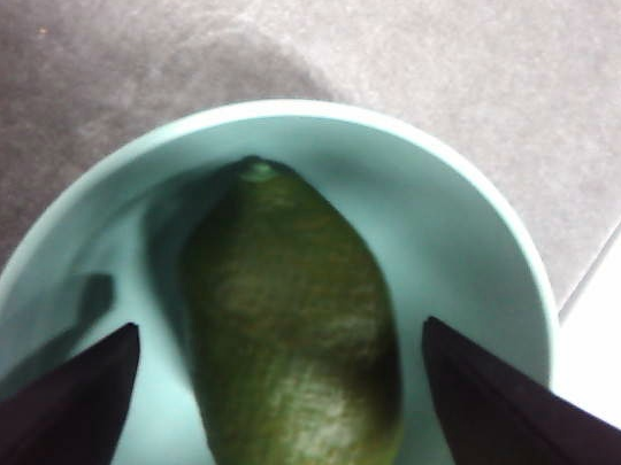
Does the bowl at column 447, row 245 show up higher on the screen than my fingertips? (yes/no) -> Yes.
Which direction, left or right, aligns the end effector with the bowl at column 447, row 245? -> right
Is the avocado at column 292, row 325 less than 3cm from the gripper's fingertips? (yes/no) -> Yes.
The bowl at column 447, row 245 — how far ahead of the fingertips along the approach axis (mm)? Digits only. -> 16
